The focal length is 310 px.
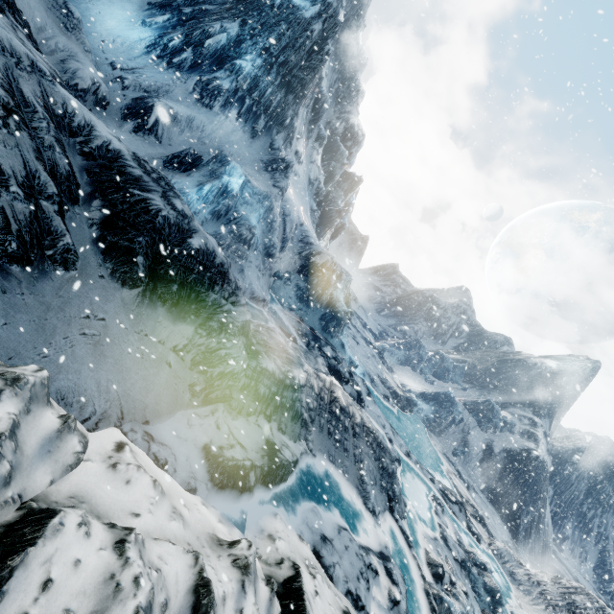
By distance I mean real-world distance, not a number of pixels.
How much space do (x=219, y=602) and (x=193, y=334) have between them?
616cm

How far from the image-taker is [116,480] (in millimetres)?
5137

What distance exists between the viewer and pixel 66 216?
725cm

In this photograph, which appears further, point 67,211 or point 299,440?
point 299,440

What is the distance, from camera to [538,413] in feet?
187

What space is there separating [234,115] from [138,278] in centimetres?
1985

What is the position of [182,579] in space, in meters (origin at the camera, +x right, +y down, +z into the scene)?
(-1.82, 3.99, 4.49)

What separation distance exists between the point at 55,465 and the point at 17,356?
6.85ft

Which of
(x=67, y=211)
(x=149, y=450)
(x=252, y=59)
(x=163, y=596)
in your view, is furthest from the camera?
(x=252, y=59)

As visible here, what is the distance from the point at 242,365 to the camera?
10273 mm

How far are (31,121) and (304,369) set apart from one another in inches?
464

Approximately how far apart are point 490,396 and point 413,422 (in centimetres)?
3092

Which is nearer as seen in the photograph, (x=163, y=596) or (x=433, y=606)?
(x=163, y=596)

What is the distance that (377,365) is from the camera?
44.0m

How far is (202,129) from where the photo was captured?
20969mm

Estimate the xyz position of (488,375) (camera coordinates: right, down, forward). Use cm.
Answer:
(3823, 1443, 6456)

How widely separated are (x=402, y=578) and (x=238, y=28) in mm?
32593

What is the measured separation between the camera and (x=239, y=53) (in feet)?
72.5

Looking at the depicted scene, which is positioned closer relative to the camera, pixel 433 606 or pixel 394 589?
pixel 394 589

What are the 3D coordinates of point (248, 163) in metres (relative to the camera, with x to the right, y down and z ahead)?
(-4.39, -10.85, 23.22)

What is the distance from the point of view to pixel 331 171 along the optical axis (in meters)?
38.5

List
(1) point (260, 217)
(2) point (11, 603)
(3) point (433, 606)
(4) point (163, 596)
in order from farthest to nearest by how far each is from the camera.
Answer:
(1) point (260, 217)
(3) point (433, 606)
(4) point (163, 596)
(2) point (11, 603)

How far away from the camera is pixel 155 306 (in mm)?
8617
